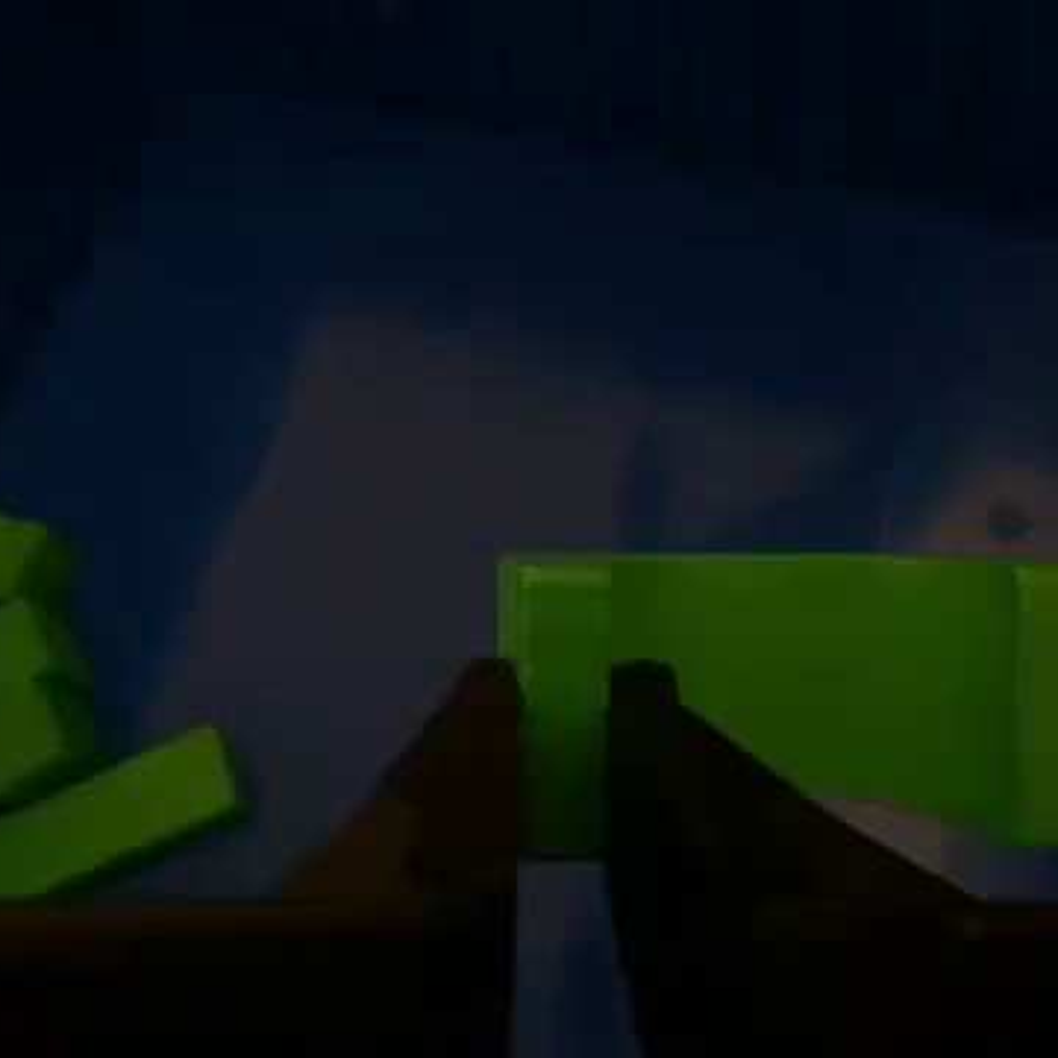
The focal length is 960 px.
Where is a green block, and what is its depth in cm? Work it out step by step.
Location: (148, 803)
Edge pixels: (81, 784), (119, 866)
Span in pixels = sqrt((119 - 81)^2 + (866 - 784)^2) = 90 px
Physical span: about 2.8 cm
Distance = focal length * physical span / span in pixels = 960 * 2.8 / 90 = 29.9 cm
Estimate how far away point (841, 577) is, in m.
0.118
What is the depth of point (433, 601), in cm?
32.0
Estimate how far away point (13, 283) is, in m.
0.363
